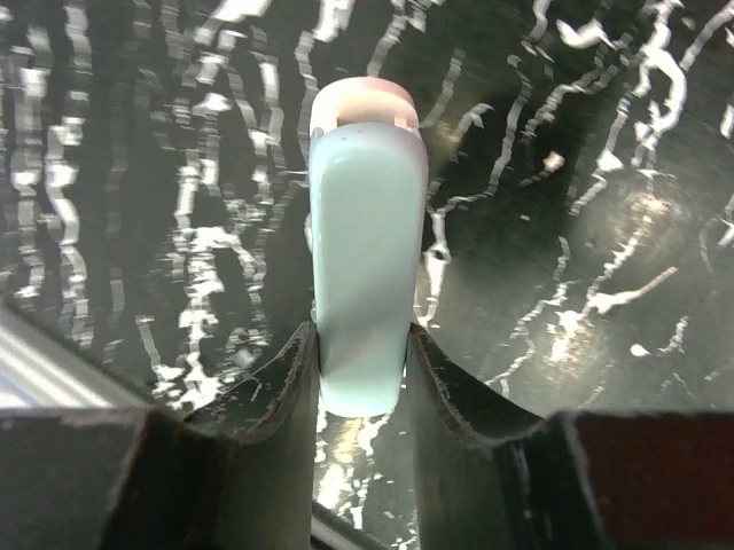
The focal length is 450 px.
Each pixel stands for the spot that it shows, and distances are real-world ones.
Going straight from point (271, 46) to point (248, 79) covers 0.022 meters.
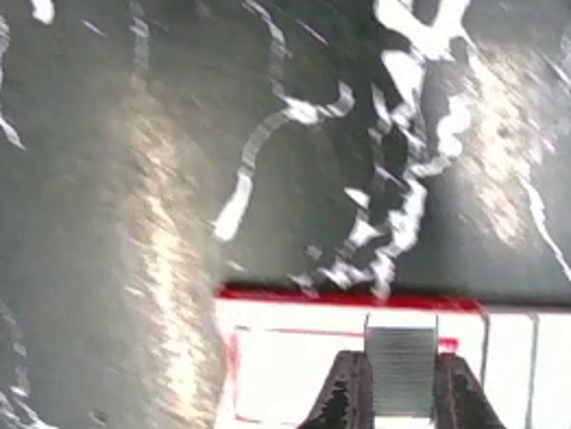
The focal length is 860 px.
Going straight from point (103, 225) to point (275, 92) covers 0.057 meters.
